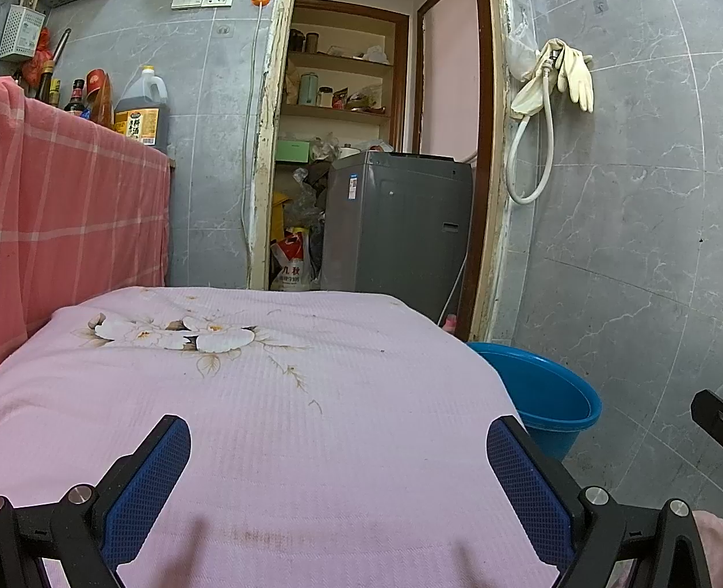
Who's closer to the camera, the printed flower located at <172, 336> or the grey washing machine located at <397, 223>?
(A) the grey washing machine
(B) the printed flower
(B)
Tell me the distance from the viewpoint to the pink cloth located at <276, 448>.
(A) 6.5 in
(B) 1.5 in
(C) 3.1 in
(A)
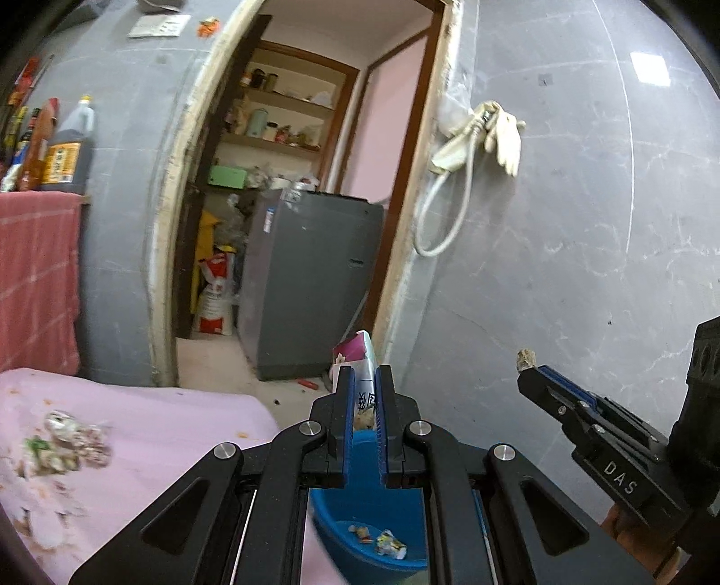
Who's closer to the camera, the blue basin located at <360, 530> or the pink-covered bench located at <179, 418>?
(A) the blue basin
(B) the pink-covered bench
(B)
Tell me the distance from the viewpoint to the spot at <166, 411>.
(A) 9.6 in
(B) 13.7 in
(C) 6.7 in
(A)
